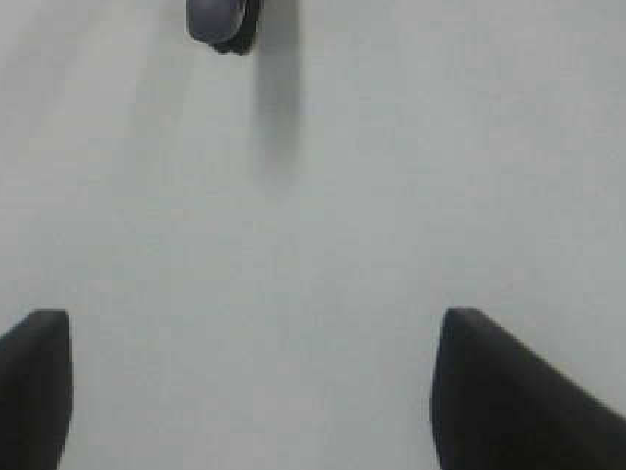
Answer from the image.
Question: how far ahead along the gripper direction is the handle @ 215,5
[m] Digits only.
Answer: 0.250

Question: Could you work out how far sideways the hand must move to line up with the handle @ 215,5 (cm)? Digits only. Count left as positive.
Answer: 1.3

